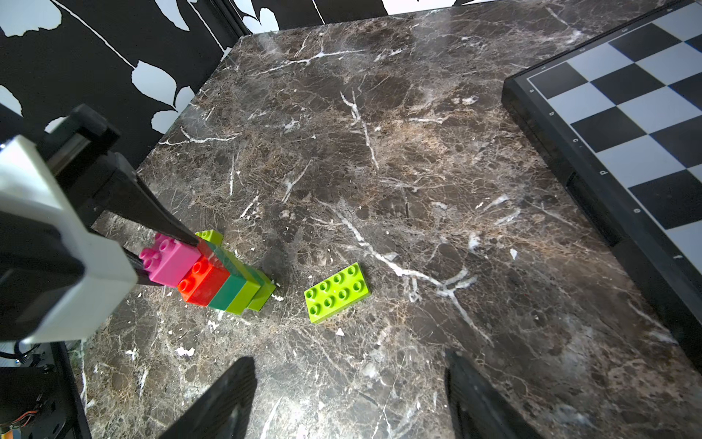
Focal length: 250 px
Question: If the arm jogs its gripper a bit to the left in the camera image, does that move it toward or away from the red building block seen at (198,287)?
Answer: toward

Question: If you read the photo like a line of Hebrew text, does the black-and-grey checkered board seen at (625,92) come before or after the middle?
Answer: before

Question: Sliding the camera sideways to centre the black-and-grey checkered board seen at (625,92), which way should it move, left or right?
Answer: right

